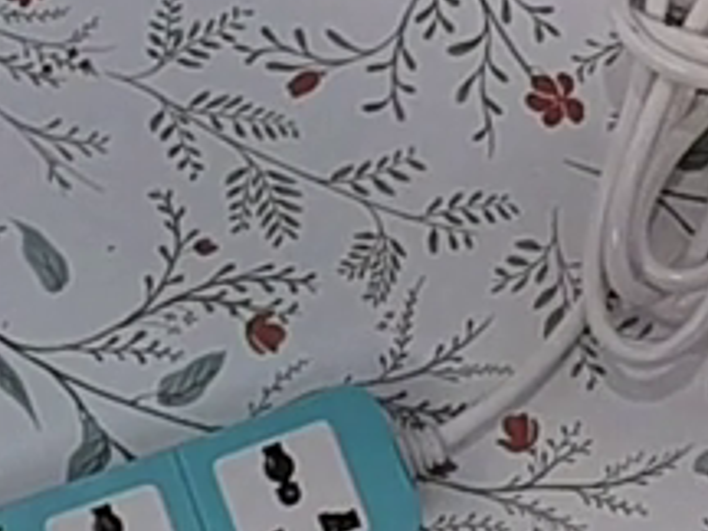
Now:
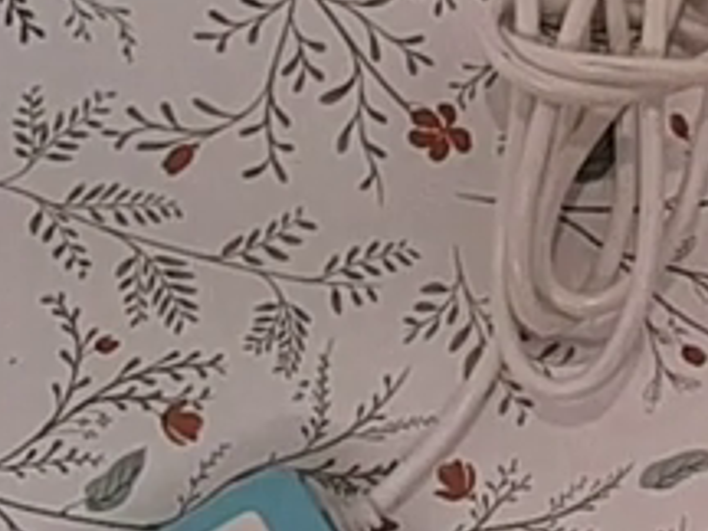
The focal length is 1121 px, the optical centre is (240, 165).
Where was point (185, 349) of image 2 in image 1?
[280, 263]
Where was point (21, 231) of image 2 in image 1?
[140, 126]
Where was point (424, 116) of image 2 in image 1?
[543, 82]
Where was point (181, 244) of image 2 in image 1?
[294, 163]
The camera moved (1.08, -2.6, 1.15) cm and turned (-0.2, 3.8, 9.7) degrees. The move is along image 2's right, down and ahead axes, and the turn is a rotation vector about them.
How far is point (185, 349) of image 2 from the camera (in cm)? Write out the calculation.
Same point in image 1: (280, 263)
Lens distortion: small
With the camera's turn undone = (280, 263) rotated by (0.2, -3.8, -9.7) degrees = (222, 257)
Parallax in y = 257 - 349 = -92 px
Pixels from centre = 257 - 165 = 92 px
Depth = (focal length * move down - pixels from centre * move ahead) / parallax = (1121 * (-2.6) - 92 * 1.15) / (-92) = (-2914.6 - 105.8) / (-92) = -3020.4 / (-92) = 32.8 cm
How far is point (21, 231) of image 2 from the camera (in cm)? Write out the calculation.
Same point in image 1: (140, 126)
Lens distortion: small
With the camera's turn undone = (140, 126) rotated by (0.2, -3.8, -9.7) degrees = (59, 146)
Parallax in y = 146 - 231 = -85 px
Pixels from centre = 146 - 165 = -19 px
Depth = (focal length * move down - pixels from centre * move ahead) / parallax = (1121 * (-2.6) - (-19) * 1.15) / (-85) = (-2914.6 - (-21.85)) / (-85) = -2892.75 / (-85) = 34.0 cm
